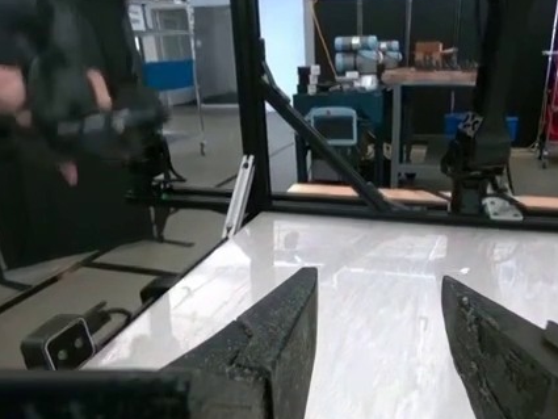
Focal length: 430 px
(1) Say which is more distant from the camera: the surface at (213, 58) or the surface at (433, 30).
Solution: surface at (213, 58)
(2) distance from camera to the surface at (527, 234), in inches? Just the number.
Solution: 23.1
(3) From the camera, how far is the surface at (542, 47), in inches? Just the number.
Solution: 128.3
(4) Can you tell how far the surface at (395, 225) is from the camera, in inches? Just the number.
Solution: 25.6
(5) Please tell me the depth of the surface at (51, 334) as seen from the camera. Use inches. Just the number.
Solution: 14.9
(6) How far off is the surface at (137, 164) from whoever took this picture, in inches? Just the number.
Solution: 31.8
